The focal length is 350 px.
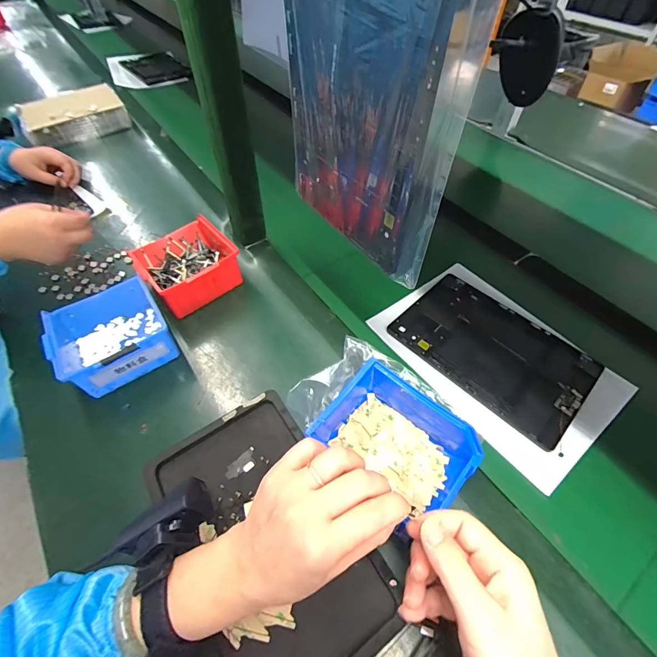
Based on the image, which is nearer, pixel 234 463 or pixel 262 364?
pixel 234 463

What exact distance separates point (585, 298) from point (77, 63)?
213.6cm

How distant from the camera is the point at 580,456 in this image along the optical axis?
1.279 feet

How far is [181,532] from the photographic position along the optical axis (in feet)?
0.89

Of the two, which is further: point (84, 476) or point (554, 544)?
point (84, 476)

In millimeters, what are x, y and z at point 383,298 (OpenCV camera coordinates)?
(84, -46, 538)

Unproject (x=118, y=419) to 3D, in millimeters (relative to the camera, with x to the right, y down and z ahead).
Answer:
(-258, 112, 435)

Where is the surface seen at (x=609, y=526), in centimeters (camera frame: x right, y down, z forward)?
(28.0, 19.7, 35.3)

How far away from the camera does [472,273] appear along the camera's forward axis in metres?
0.56

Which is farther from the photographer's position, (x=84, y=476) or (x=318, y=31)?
(x=84, y=476)

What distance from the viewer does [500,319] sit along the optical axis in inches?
20.12

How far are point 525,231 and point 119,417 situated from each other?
0.80 m

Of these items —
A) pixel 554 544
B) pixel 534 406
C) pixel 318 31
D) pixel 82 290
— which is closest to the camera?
pixel 318 31

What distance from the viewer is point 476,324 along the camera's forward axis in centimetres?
50.5

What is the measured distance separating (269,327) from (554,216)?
60.0 cm

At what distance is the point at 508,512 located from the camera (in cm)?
35.5

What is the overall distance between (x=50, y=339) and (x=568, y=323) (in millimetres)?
718

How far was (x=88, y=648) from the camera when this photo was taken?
0.759 feet

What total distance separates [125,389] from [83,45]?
193.9cm

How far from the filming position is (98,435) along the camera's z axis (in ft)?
1.40

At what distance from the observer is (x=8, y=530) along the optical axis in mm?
1167

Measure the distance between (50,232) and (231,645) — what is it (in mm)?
793

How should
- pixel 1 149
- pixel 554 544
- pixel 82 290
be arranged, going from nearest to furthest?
pixel 554 544
pixel 82 290
pixel 1 149
